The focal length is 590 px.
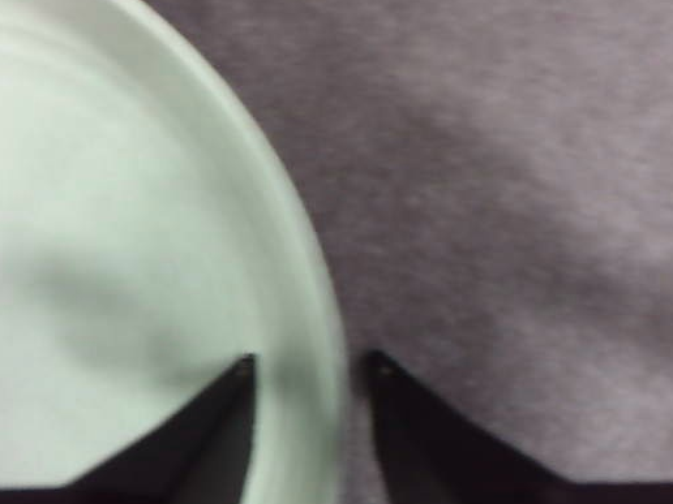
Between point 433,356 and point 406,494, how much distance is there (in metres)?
0.038

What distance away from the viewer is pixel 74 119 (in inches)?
5.00

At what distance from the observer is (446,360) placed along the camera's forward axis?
134mm

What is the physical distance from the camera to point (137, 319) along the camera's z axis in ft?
0.445

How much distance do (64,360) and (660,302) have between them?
0.135 m

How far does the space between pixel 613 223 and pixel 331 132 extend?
62 mm

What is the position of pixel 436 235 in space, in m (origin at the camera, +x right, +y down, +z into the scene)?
(0.022, -0.004, 0.131)

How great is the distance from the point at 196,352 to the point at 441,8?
0.299 feet

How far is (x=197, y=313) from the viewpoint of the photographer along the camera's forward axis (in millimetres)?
131

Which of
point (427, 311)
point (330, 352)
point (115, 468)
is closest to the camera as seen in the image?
point (115, 468)

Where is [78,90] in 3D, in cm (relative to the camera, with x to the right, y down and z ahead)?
(-5.5, -3.5, 12.5)

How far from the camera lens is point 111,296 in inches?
5.35

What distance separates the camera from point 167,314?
13.3cm

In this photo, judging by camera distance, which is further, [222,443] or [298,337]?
[298,337]

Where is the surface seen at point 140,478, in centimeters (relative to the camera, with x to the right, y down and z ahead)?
(-2.7, 3.1, 8.0)

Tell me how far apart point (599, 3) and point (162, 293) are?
0.356 feet

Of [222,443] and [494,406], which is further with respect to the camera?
[494,406]

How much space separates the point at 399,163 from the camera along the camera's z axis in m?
0.130

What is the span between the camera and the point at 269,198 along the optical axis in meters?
0.110

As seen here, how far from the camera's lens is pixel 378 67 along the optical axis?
0.420 feet

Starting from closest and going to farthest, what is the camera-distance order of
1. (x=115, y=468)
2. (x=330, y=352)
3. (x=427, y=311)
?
1. (x=115, y=468)
2. (x=330, y=352)
3. (x=427, y=311)

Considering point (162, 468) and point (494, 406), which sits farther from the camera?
point (494, 406)
